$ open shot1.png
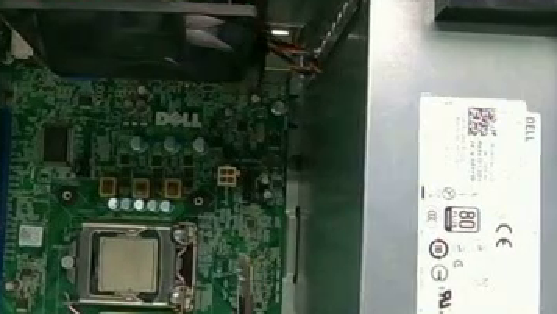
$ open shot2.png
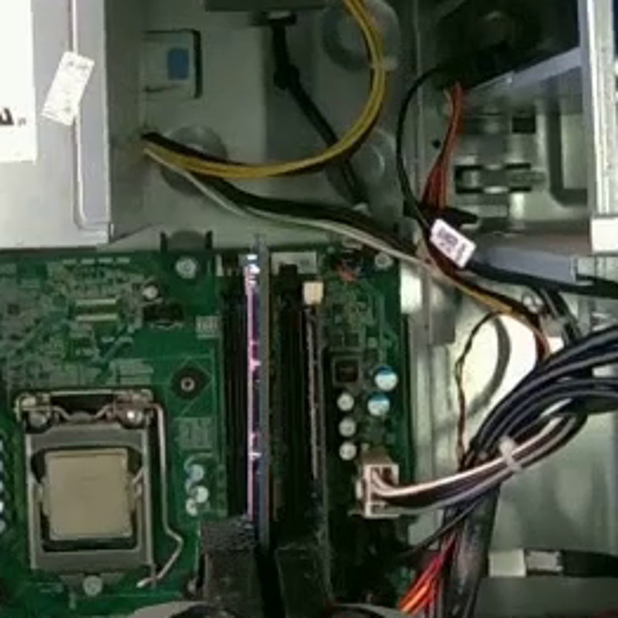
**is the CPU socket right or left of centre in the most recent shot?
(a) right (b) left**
(b) left

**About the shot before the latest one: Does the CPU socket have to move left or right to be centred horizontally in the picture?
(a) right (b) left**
(a) right

